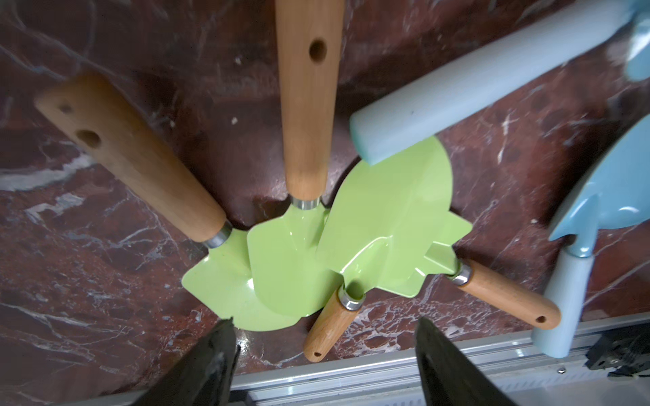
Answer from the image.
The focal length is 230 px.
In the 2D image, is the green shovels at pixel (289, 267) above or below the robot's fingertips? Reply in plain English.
In the 2D image, the green shovels at pixel (289, 267) is above the robot's fingertips.

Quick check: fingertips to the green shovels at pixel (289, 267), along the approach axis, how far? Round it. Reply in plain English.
Roughly 6 centimetres ahead of the tips.

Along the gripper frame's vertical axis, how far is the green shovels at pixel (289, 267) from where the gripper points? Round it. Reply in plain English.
It's 2 centimetres down.

